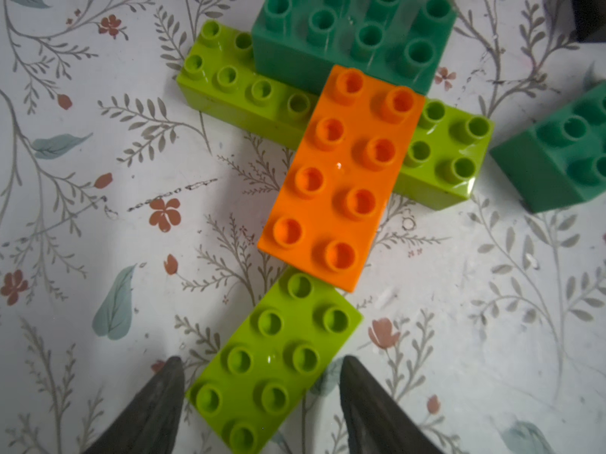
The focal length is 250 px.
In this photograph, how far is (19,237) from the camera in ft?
0.340

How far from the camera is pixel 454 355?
111 mm

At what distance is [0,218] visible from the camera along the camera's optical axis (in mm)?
104

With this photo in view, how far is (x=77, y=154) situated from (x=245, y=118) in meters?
0.085

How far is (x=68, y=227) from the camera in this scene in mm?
106

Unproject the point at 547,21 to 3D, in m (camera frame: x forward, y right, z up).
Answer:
(0.133, 0.109, 0.088)

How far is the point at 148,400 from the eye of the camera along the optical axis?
0.066 metres

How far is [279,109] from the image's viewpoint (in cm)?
10.7

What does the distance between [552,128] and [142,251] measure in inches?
6.65

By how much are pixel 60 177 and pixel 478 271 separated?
0.194 metres

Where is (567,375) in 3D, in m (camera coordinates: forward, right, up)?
(0.114, 0.099, -0.053)

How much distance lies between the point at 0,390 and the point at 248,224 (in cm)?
13.2

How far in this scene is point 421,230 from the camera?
0.116m

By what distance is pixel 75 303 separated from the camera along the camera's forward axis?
10.2 centimetres

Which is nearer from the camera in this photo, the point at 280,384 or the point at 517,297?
the point at 280,384

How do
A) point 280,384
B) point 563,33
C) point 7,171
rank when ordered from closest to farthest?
point 280,384
point 7,171
point 563,33

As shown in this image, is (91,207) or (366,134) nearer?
(366,134)

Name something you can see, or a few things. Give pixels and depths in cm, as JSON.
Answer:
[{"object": "orange brick", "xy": [341, 177], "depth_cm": 8.5}, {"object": "dark green brick", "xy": [353, 39], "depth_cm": 9.3}]
